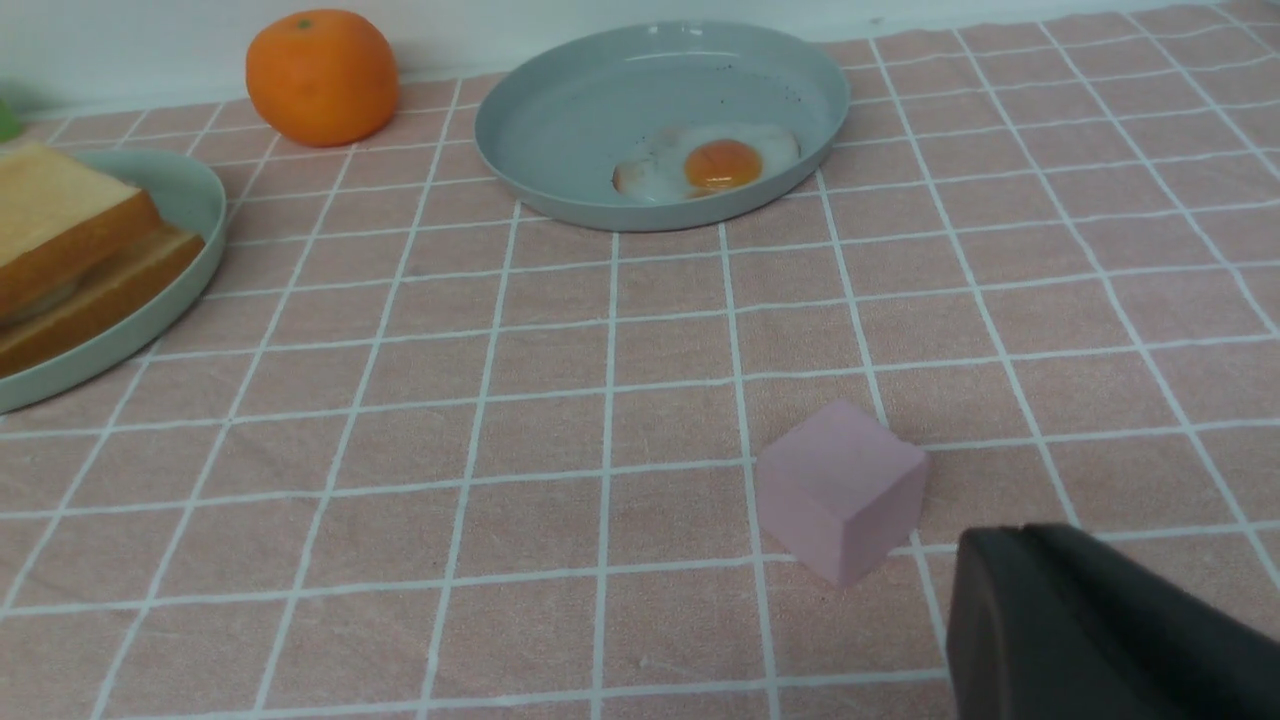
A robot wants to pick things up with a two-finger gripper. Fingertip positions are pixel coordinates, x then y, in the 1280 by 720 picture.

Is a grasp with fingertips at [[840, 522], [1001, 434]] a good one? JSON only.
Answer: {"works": false, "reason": "finger_hits_object"}

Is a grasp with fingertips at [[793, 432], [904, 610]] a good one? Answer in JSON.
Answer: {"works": true}

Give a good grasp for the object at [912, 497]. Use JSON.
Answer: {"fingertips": [[746, 455], [945, 582]]}

